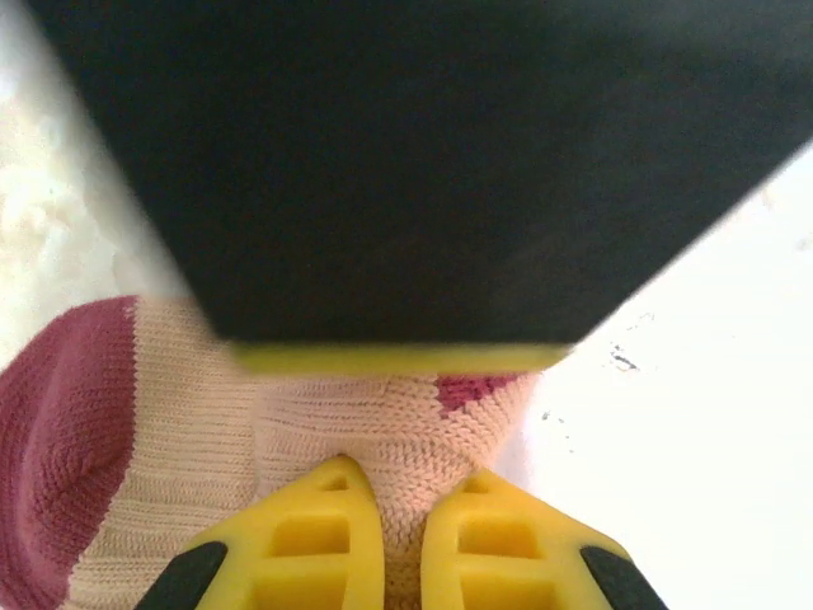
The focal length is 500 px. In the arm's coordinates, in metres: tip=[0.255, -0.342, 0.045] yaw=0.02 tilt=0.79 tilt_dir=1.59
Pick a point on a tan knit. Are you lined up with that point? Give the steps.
Tan knit: at (381, 432)
Where the gripper would land if lowered vertically: (401, 489)
Gap right in the picture: about -0.004 m
Gap up in the picture: about 0.009 m
Picture right, in the arm's axes = (cos(yaw), sin(yaw)) = (cos(0.02), sin(0.02)) = (1.000, 0.020)
Picture up, in the arm's axes = (-sin(yaw), cos(yaw)) = (-0.020, 1.000)
Move = gap right * picture right + gap up * picture up = -0.004 * (1.000, 0.020) + 0.009 * (-0.020, 1.000) = (-0.004, 0.009) m
Target = tip + move = (0.255, -0.342) + (-0.004, 0.009) = (0.251, -0.333) m
Distance to move = sqrt((-0.004)^2 + 0.009^2) = 0.010 m
Lined up (within 0.02 m)? 0.010 < 0.02, so yes
